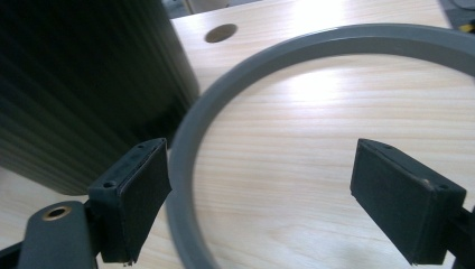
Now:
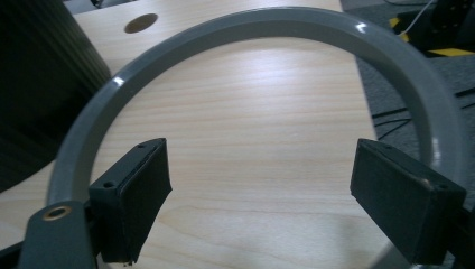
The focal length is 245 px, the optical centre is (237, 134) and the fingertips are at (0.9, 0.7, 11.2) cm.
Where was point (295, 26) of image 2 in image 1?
[398, 43]
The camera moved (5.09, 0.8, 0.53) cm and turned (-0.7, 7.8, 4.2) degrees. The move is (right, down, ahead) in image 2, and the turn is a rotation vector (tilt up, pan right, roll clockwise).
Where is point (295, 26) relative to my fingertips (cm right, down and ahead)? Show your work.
Same point in image 1: (398, 43)
Lens distortion: small
Corrected for the turn = (398, 43) rotated by (0.7, -7.8, -4.2) degrees = (348, 37)
Disparity in x = 348 - 295 = 53 px
Pixels from centre = 348 - 237 = 111 px
Depth = (focal length × move right - pixels from centre × move ahead) / disparity = (245 × 5.09 - 111 × 0.53) / 53 = (1247.05 - 58.83) / 53 = 1188.22 / 53 = 22.4 cm
Right of the camera = (x - centre x) × depth / focal length = (295 - 237) × 22.4 / 245 = 5.3 cm
Down from the camera = (y - centre y) × depth / focal length = (26 - 134) × 22.4 / 245 = -9.9 cm
From the fingertips = (right, down, depth) - fingertips = (5.3, -9.9, 22.4) - (0.9, 0.7, 11.2) = (4.4, -10.6, 11.2) cm
Between the fingers? no
